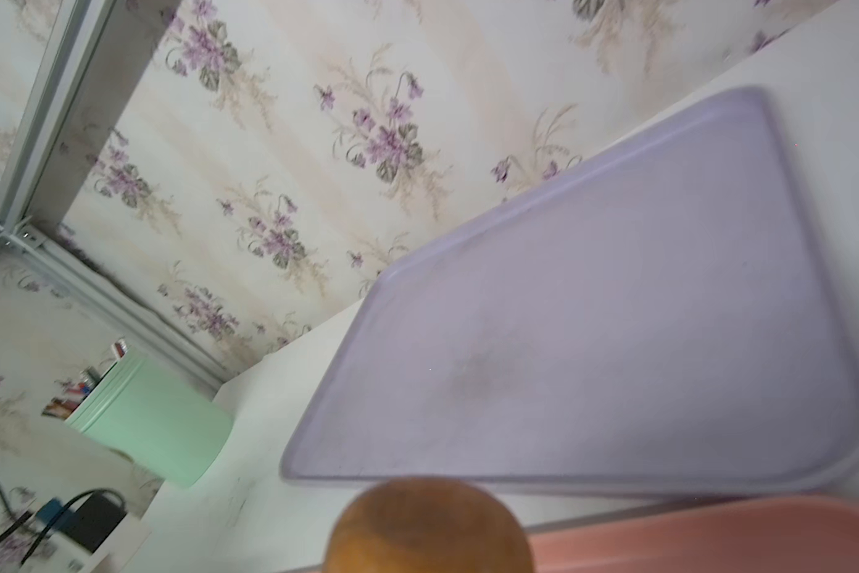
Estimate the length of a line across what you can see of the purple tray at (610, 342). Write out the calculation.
Physical size ≈ 38.9 cm
Opposite edges: (283, 459), (824, 271)
Size in pixels = √((824 − 283)² + (459 − 271)²) = 573 px
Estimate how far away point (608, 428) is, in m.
0.200
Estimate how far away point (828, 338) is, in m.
0.163
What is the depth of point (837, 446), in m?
0.142
